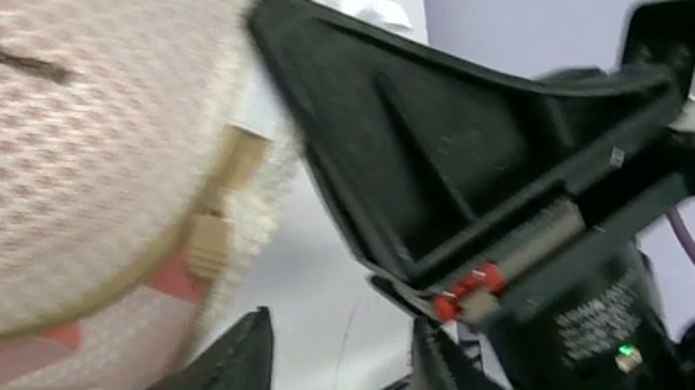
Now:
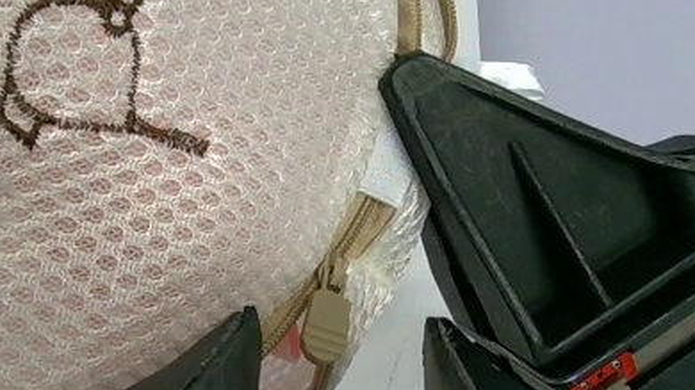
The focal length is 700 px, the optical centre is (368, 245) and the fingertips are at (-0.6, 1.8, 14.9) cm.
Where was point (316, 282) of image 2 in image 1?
[196, 207]
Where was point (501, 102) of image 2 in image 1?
[364, 36]
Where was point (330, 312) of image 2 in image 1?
[211, 235]
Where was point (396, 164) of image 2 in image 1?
[268, 99]
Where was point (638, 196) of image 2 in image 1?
[507, 121]
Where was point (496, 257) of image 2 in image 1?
[365, 182]
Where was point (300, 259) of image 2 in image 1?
[176, 184]
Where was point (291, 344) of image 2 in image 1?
[175, 264]
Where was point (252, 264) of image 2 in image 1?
[127, 188]
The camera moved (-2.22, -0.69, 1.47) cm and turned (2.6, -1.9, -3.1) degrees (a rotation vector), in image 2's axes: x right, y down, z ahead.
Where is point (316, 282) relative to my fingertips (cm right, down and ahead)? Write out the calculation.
Same point in image 1: (196, 207)
Lens distortion: small
Corrected for the turn = (196, 207) rotated by (-2.6, 1.9, 3.1) degrees = (222, 230)
Shift in x = 222 - 316 = -94 px
Pixels from centre = 222 - 368 = -146 px
Depth = (focal length × move right - pixels from centre × move ahead) / shift = (700 × (-2.22) - (-146) × 1.47) / (-94) = (-1554 - (-214.62)) / (-94) = -1339.38 / (-94) = 14.2 cm
Right of the camera = (x - centre x) × depth / focal length = (316 - 368) × 14.2 / 700 = -1.1 cm
Down from the camera = (y - centre y) × depth / focal length = (282 - 245) × 14.2 / 700 = 0.8 cm
Offset = (right, down, depth) - fingertips = (-1.1, 0.8, 14.2) - (-0.6, 1.8, 14.9) = (-0.5, -1.0, -0.7) cm
Is that point where the fingertips would close? maybe
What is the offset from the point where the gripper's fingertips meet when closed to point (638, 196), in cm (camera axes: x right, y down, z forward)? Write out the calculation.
Same point in image 1: (507, 121)
Lens distortion: small
Corrected for the turn = (507, 121) rotated by (-2.6, 1.9, 3.1) degrees = (536, 161)
Shift in x = 536 - 638 = -102 px
Pixels from centre = 536 - 368 = 168 px
Depth = (focal length × move right - pixels from centre × move ahead) / shift = (700 × (-2.22) - 168 × 1.47) / (-102) = (-1554 - 246.96) / (-102) = -1800.96 / (-102) = 17.7 cm
Right of the camera = (x - centre x) × depth / focal length = (638 - 368) × 17.7 / 700 = 6.8 cm
Down from the camera = (y - centre y) × depth / focal length = (196 - 245) × 17.7 / 700 = -1.2 cm
Offset = (right, down, depth) - fingertips = (6.8, -1.2, 17.7) - (-0.6, 1.8, 14.9) = (7.4, -3.0, 2.8) cm
Is that point where the fingertips would close? no
